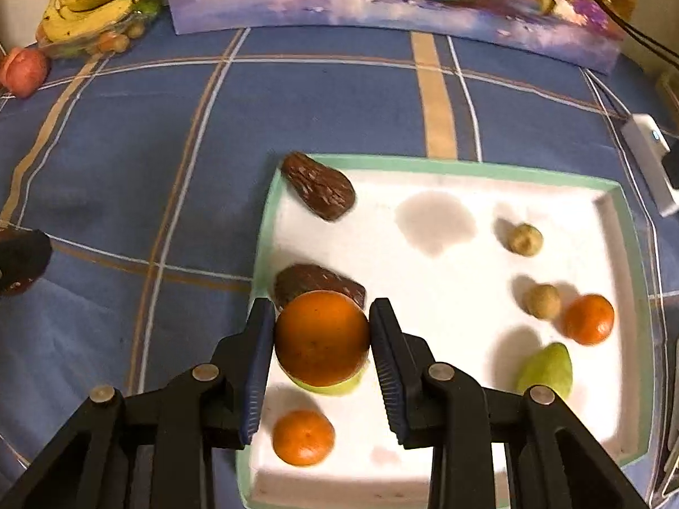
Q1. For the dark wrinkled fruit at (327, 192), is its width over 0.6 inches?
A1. Yes.

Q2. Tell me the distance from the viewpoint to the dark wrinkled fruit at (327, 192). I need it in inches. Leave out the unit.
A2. 8.6

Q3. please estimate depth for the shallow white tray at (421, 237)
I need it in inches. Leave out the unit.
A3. 9.2

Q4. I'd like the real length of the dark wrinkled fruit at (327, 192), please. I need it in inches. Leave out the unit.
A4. 2.1

